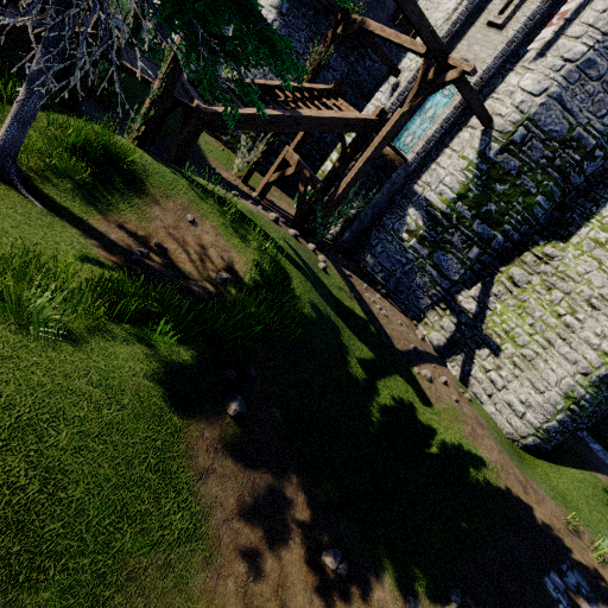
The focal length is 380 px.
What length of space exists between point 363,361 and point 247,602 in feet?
20.8

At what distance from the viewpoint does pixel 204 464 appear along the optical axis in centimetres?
467

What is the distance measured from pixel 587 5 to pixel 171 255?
14905mm

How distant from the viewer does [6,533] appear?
298cm

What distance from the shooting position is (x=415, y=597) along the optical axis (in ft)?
18.1

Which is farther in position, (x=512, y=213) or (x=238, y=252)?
(x=512, y=213)

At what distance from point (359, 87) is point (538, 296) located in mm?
14740

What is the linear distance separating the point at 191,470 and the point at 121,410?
42.3 inches

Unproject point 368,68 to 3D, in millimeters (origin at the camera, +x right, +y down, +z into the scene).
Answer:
(3506, -12740, 20026)

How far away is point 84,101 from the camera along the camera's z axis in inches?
439

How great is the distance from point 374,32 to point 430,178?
17.7ft

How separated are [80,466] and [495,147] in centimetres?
1452

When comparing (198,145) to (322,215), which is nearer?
(322,215)

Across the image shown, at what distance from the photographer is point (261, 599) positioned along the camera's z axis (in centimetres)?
434

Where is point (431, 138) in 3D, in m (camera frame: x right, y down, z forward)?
(4.83, -6.27, 14.03)

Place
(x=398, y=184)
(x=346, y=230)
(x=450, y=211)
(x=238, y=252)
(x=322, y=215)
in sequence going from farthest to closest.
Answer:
(x=346, y=230) > (x=398, y=184) > (x=450, y=211) > (x=322, y=215) > (x=238, y=252)

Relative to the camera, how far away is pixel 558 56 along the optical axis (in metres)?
11.8

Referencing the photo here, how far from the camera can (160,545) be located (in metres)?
3.85

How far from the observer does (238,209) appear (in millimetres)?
9081

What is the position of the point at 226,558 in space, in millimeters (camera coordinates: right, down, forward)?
(-853, 2805, 4309)

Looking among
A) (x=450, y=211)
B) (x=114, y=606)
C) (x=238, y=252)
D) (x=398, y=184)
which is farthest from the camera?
(x=398, y=184)

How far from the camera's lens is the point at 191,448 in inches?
182

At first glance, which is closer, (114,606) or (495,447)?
(114,606)
